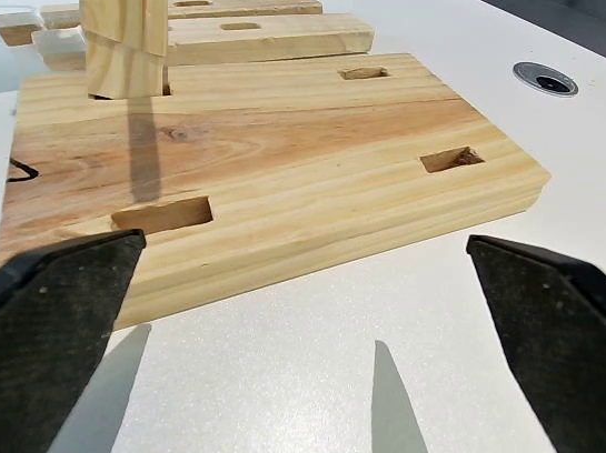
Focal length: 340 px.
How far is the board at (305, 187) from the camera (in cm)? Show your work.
True size ≈ 24.1 cm
Edge pixels: (2, 207), (547, 172)
Apparent size = √((547 - 2)² + (207 - 172)²) = 546 px
Distance = focal length × true size / apparent size = 340 × 24.1 / 546 = 15.0 cm
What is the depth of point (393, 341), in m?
0.131
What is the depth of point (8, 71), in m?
0.204
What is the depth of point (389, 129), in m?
0.180
